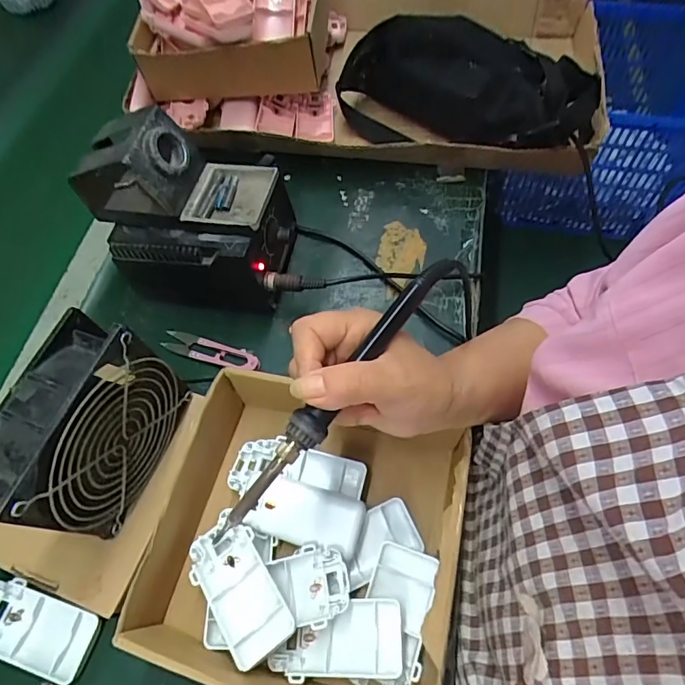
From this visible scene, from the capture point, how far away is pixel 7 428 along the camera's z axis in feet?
0.867

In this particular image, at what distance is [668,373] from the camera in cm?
24.9

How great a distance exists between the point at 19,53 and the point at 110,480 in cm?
61.6

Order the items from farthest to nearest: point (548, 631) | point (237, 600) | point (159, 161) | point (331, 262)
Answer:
1. point (331, 262)
2. point (159, 161)
3. point (237, 600)
4. point (548, 631)

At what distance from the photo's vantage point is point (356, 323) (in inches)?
11.36

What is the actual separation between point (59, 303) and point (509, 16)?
68.4cm

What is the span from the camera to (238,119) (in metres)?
0.650

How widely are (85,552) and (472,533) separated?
29.1cm

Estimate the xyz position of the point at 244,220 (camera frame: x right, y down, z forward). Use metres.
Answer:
(-0.083, -0.103, 0.408)

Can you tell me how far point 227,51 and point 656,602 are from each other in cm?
61.0

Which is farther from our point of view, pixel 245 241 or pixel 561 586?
pixel 245 241

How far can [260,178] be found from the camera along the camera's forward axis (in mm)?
433

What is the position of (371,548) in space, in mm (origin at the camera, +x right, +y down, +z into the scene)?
(22, 158, 371)

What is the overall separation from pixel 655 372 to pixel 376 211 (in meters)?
0.345

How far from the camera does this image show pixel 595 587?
0.238 meters

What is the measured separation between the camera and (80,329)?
0.299 meters

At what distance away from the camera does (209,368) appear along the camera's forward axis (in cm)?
45.9

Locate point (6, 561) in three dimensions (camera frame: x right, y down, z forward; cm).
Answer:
(-23.5, 15.3, 33.7)

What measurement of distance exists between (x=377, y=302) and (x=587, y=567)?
30.0cm

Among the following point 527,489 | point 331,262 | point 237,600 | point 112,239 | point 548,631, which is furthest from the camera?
point 331,262

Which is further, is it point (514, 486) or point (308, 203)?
point (308, 203)

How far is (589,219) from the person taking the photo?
1366mm

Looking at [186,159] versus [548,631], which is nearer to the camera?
[548,631]
